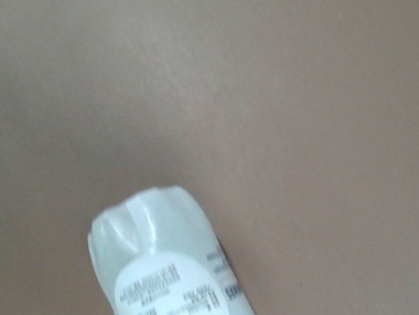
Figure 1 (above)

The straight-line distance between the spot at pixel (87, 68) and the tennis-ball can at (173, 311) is 20.7 cm.
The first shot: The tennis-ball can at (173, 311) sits 21.1 cm from the camera.
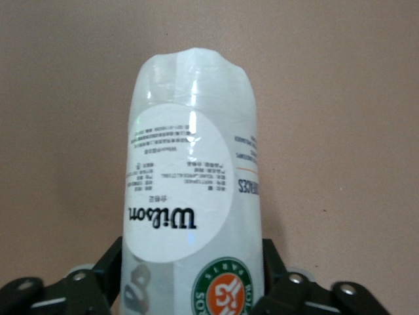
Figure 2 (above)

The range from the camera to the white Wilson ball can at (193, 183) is 10.3 cm.
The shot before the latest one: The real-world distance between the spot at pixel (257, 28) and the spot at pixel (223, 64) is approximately 3.7 cm.
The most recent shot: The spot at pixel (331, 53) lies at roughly 19.8 cm from the camera.
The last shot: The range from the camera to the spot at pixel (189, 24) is 21.2 cm.
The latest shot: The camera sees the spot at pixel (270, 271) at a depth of 12.1 cm.
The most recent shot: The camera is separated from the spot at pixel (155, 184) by 10.6 cm.
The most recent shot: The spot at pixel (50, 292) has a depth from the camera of 10.4 cm.
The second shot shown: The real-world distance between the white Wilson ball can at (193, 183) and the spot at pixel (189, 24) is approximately 16.5 cm.
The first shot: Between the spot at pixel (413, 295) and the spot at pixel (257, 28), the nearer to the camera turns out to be the spot at pixel (413, 295).
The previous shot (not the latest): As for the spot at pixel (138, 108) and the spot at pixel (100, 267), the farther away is the spot at pixel (138, 108).
